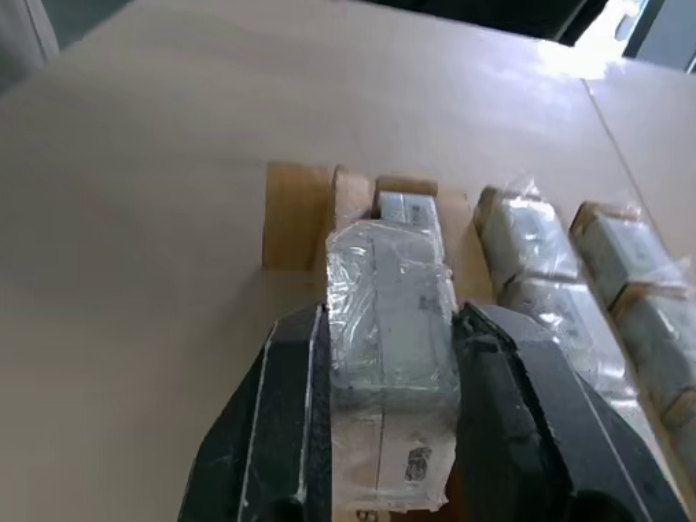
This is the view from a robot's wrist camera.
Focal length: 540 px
Q: which of the spot at x=595, y=272 and the spot at x=577, y=135 does the camera see from farther away
A: the spot at x=577, y=135
Q: Which is closer: the spot at x=611, y=191, the spot at x=124, y=28?
A: the spot at x=611, y=191
Q: Check which of the spot at x=374, y=427 and the spot at x=234, y=260 is farther from the camera.
A: the spot at x=234, y=260
Q: What's the 3D distance the spot at x=497, y=327 to the spot at x=577, y=135? Give it in centimeters. Round it. Spell it out.
A: thirty-four centimetres
Q: Please tell me the depth of the spot at x=497, y=327 as seen from the camera. Give it in centimeters. Round it. Spell it out.
A: nine centimetres
